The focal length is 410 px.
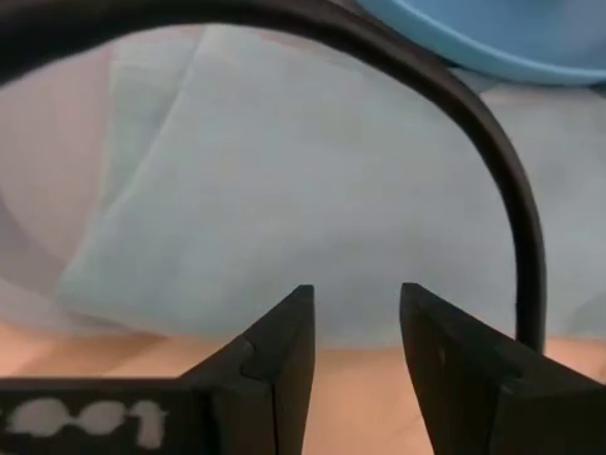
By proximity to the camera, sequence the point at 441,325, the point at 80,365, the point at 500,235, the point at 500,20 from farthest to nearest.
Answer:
1. the point at 500,20
2. the point at 500,235
3. the point at 80,365
4. the point at 441,325

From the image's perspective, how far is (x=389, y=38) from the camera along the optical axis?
2.75 inches

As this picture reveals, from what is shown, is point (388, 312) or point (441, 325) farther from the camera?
point (388, 312)

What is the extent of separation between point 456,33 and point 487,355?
0.12 m

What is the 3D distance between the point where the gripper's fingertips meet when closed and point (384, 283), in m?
0.05

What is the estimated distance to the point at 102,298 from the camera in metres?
0.14

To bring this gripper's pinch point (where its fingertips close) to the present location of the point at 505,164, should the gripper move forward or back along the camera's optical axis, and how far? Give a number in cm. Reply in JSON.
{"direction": "back", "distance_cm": 2.4}

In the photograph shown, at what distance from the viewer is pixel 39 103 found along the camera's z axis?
0.491ft

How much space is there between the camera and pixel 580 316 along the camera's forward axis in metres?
0.15

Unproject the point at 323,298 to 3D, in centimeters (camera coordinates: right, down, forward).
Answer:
(0.8, 2.6, 14.9)

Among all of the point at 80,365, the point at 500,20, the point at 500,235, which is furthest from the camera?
the point at 500,20

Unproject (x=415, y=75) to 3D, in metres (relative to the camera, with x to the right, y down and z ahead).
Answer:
(0.021, -0.028, 0.073)

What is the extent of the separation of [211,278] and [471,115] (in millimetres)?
102

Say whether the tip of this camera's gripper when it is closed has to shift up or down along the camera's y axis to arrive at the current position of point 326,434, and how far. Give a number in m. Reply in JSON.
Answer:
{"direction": "down", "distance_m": 0.052}

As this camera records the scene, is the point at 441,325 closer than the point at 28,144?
Yes

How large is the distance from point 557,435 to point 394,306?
10.6 centimetres

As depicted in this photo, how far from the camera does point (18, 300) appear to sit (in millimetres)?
135

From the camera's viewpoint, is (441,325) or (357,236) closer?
(441,325)

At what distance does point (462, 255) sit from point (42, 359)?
0.490ft

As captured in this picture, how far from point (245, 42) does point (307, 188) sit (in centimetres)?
6.2

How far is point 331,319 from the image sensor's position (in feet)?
0.49

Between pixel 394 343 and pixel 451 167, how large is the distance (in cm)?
7.3

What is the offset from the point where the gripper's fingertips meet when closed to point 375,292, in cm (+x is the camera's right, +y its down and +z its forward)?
(1.1, 0.4, 4.3)

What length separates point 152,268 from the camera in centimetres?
14.3

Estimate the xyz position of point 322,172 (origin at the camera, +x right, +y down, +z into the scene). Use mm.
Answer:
(8, -21, 159)

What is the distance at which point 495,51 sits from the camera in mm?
146

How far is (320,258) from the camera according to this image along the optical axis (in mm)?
152
